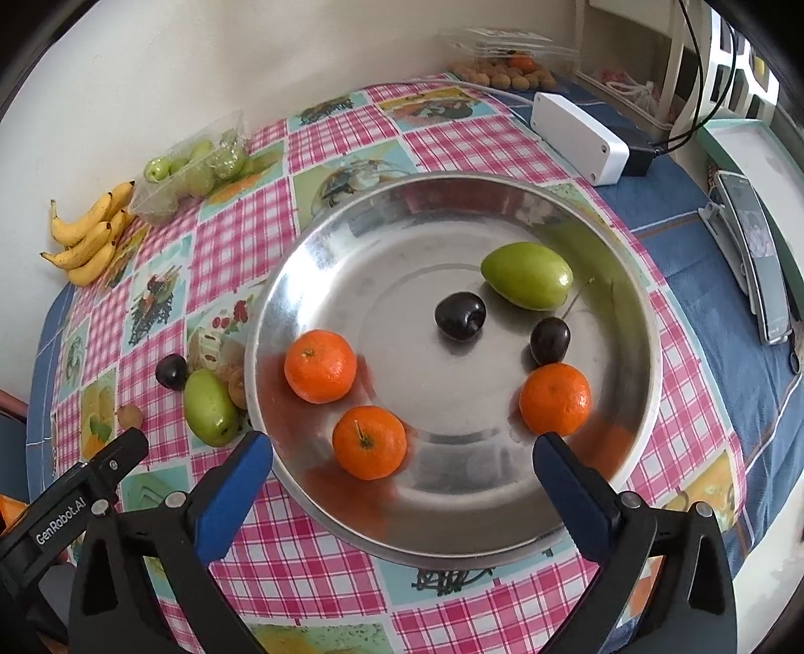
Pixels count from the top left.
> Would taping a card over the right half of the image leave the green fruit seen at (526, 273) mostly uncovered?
no
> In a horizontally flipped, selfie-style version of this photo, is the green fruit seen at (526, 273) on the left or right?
left
